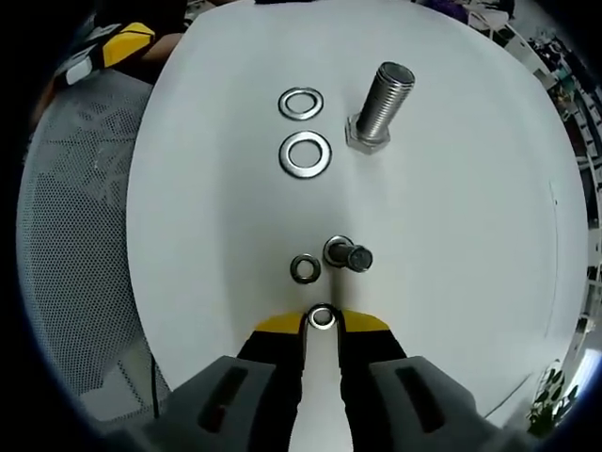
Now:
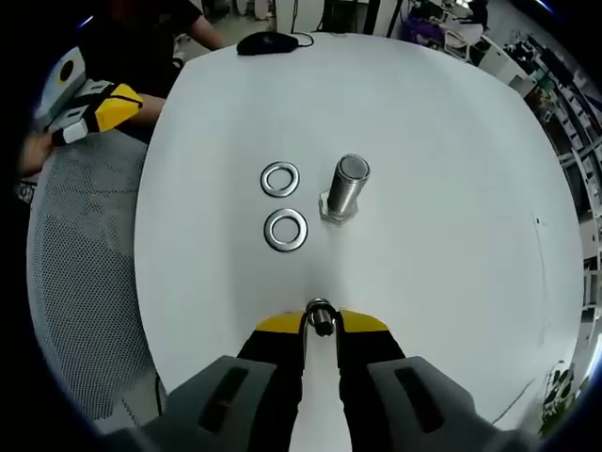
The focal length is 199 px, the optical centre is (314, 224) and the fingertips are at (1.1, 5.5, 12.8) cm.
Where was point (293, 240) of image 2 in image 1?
[312, 165]
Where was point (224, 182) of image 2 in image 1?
[236, 106]
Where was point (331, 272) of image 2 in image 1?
[354, 206]
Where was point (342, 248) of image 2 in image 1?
[369, 178]
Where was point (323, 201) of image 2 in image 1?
[351, 124]
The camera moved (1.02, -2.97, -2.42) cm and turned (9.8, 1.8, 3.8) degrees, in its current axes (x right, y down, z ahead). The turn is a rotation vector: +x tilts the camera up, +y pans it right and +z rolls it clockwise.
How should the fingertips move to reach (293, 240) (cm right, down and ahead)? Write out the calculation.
Same point in image 1: (312, 165)
Lens distortion: small
With the camera's turn undone = (312, 165) rotated by (-9.8, -1.8, -3.8) degrees = (303, 201)
Disparity in y = 201 - 240 = -39 px
Pixels from centre = 201 - 224 = -23 px
Depth = (focal length * move down - pixels from centre * move ahead) / disparity = (199 * (-2.97) - (-23) * (-2.42)) / (-39) = (-591.03 - 55.66) / (-39) = -646.69 / (-39) = 16.6 cm
Right of the camera = (x - centre x) * depth / focal length = (293 - 314) * 16.6 / 199 = -1.8 cm
Down from the camera = (y - centre y) * depth / focal length = (240 - 224) * 16.6 / 199 = 1.3 cm
Offset = (right, down, depth) - fingertips = (-1.8, 1.3, 16.6) - (1.1, 5.5, 12.8) = (-2.9, -4.2, 3.8) cm
Between the fingers? no
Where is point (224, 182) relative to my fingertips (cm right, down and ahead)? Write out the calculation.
Same point in image 1: (236, 106)
Lens distortion: too large to triangulate
Depth by eye ~ 17.3 cm
Right of the camera ~ -8.6 cm
Down from the camera ~ -4.0 cm
Offset = (right, down, depth) - fingertips = (-8.6, -4.0, 17.3) - (1.1, 5.5, 12.8) = (-9.7, -9.5, 4.5) cm
Between the fingers? no
